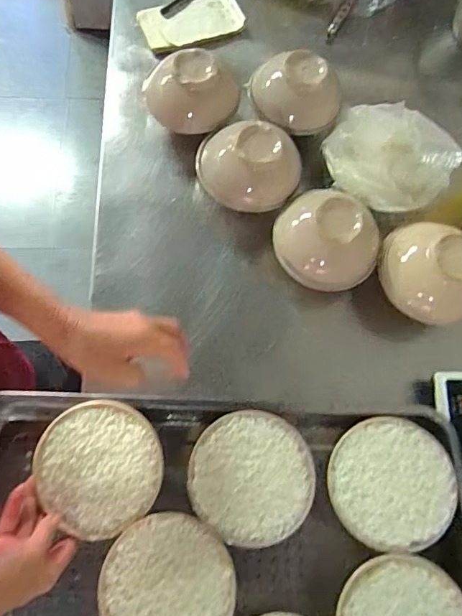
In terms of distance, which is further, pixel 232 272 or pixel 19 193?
pixel 19 193

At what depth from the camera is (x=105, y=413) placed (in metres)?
0.545

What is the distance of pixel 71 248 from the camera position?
154.6 centimetres

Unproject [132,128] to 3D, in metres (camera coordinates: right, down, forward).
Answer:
(-0.166, -0.297, 0.738)

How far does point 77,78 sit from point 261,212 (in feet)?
5.086

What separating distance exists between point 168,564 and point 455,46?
97.5cm

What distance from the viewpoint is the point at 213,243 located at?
0.680 metres

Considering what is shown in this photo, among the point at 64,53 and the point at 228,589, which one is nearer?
the point at 228,589

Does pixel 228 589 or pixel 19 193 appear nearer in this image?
pixel 228 589

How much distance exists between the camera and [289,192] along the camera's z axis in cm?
65.1

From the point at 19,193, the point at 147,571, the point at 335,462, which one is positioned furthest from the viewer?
the point at 19,193

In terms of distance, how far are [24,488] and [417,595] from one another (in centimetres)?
45.3

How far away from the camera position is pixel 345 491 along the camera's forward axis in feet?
1.865

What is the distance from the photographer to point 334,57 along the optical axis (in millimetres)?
874

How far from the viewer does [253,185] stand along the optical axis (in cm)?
65.6

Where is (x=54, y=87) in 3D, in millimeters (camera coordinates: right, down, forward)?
(-732, -910, 1800)

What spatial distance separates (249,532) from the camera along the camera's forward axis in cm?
54.2

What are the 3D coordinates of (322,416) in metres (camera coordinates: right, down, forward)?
(0.110, 0.133, 0.604)

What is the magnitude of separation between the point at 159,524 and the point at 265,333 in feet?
0.946

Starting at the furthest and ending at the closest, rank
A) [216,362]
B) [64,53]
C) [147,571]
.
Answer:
[64,53], [216,362], [147,571]

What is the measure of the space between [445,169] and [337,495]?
1.488ft

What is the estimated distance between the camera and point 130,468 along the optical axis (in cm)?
53.8

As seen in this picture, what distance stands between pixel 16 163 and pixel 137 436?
1.504 metres
